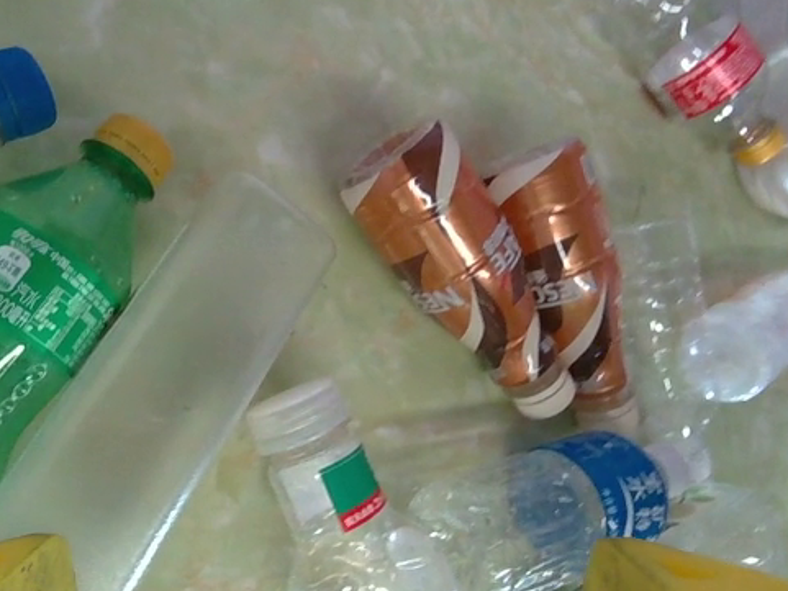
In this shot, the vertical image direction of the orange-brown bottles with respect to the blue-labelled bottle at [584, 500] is up.
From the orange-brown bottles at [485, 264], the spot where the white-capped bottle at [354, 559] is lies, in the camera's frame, 0.061 meters left, 0.120 meters down and 0.038 meters back.
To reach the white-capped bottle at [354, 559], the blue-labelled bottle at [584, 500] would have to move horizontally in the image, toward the left.
